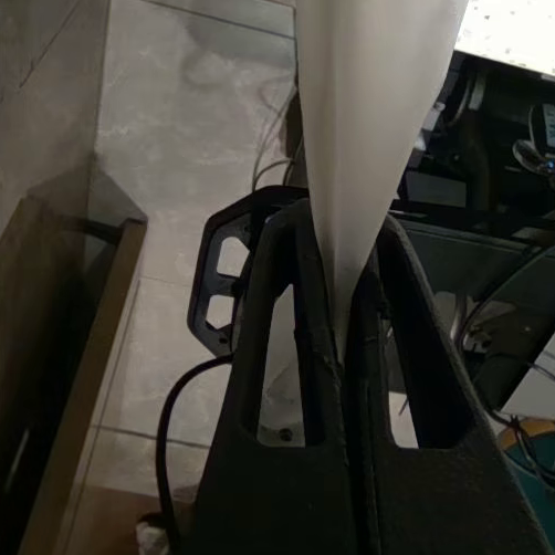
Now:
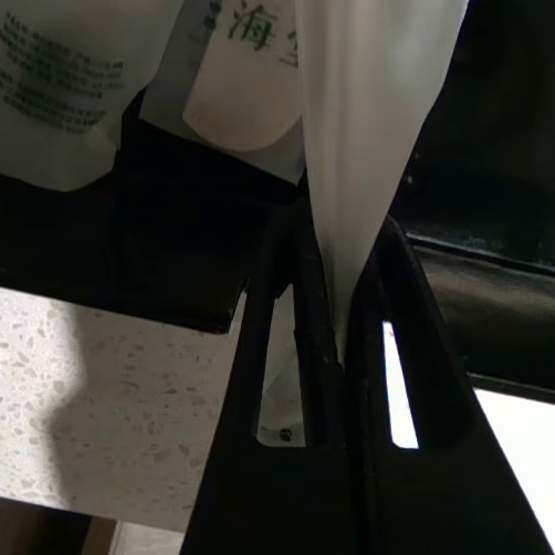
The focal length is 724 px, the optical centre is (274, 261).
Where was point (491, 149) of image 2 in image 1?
out of view
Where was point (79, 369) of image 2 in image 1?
out of view
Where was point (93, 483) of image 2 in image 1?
out of view
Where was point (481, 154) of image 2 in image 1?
out of view
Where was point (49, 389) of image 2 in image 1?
out of view
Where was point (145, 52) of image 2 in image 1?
out of view
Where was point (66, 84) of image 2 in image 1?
out of view
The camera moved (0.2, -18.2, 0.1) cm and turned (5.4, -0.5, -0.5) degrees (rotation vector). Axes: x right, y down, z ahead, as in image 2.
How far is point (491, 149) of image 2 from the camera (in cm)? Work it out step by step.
Same point in image 1: out of view, so can't triangulate
Depth by eye: about 16.2 cm
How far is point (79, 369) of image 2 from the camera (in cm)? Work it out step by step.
Same point in image 1: out of view, so can't triangulate
Depth by eye: about 22.6 cm
